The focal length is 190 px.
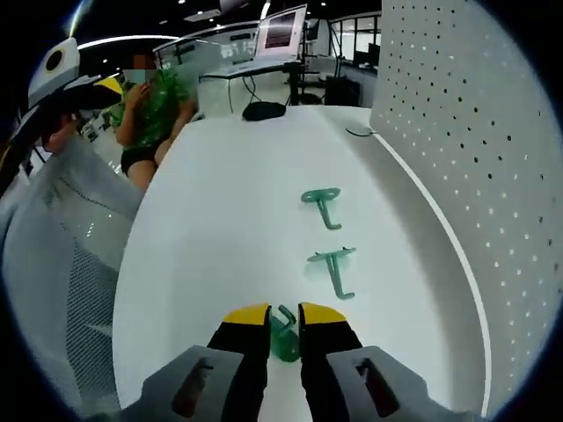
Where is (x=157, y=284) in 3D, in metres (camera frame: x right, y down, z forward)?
(-0.133, 0.070, 0.151)

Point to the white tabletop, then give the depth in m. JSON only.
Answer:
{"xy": [211, 220], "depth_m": 0.202}

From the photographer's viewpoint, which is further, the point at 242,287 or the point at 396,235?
the point at 396,235

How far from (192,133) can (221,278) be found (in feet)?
1.176

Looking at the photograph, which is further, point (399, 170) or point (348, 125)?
point (348, 125)

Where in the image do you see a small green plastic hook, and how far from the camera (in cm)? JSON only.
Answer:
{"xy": [283, 334], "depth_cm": 11.9}

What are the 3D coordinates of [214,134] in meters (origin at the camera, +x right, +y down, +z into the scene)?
(-0.146, -0.172, 0.342)

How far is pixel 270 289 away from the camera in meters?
0.153

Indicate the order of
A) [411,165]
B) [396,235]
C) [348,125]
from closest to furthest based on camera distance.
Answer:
1. [396,235]
2. [411,165]
3. [348,125]

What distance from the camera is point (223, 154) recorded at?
288mm

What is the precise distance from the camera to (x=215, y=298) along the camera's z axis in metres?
0.147

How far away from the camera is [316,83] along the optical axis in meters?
3.362

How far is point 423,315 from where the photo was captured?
0.123 metres

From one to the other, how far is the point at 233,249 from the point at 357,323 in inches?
5.33

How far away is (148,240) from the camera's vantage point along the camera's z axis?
0.607ft

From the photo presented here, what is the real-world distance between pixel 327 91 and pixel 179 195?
2777mm

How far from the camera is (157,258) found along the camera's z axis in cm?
17.0

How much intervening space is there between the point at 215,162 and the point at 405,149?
0.310 metres

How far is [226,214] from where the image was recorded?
0.206 m
